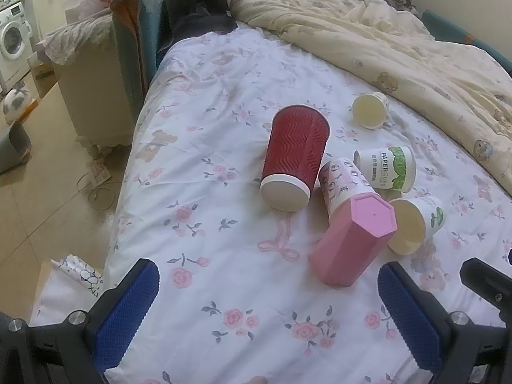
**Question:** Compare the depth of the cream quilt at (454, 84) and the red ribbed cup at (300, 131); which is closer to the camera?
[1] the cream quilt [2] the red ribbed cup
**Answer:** 2

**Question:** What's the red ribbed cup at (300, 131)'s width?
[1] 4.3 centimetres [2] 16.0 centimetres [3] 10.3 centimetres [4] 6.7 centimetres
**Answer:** 4

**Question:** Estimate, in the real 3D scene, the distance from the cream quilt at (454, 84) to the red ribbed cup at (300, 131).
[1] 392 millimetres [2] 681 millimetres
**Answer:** 2

